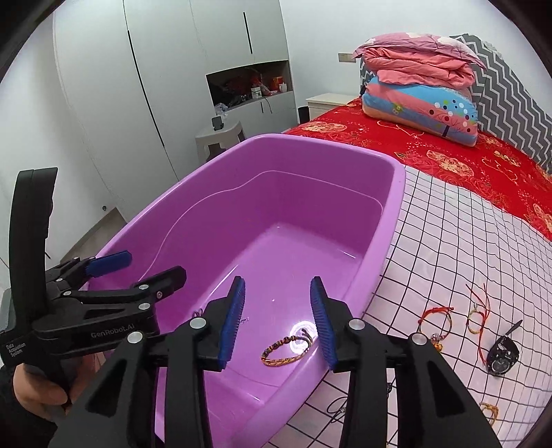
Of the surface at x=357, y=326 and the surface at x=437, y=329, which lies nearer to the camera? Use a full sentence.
Depth-wise, of the surface at x=357, y=326 and the surface at x=437, y=329, the nearer is the surface at x=357, y=326.

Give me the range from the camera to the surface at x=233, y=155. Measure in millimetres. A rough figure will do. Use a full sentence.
The picture puts the surface at x=233, y=155 at a depth of 309 mm.

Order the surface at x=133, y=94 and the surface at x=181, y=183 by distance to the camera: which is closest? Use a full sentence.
The surface at x=133, y=94 and the surface at x=181, y=183 differ in depth, and the closer of them is the surface at x=181, y=183.

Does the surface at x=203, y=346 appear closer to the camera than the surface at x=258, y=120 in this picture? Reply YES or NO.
YES

